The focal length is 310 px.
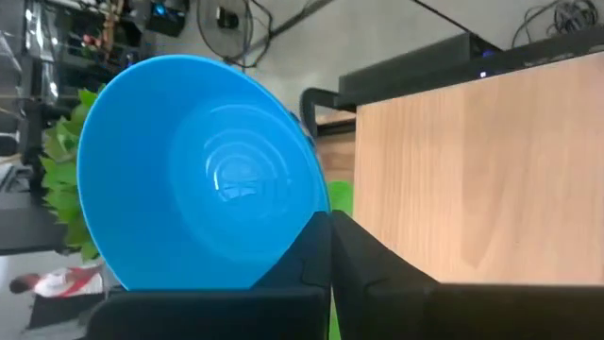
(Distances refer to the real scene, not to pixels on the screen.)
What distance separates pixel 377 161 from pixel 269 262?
0.605ft

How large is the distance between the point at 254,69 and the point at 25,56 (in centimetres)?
334.6

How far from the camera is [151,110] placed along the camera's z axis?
5.52 inches

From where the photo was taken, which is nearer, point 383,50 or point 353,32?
point 383,50

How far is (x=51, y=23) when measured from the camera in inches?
161.70

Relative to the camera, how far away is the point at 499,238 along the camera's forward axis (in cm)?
21.5

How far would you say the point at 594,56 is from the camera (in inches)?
7.01

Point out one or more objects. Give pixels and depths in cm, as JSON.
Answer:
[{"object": "bowl", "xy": [204, 175], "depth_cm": 16.2}]

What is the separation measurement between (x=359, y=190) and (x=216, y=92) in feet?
0.713

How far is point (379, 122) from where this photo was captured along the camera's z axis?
0.993 ft

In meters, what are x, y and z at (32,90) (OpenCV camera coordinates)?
(-3.378, -1.042, 3.833)

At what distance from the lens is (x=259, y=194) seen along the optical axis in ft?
0.511

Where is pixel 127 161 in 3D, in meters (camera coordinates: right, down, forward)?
(-0.084, -0.005, 0.150)

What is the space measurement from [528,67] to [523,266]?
13.2cm

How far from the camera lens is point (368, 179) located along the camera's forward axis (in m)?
0.313

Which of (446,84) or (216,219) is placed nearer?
(216,219)

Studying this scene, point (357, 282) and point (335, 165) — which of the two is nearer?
point (357, 282)

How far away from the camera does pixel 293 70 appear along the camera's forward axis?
2.123 metres
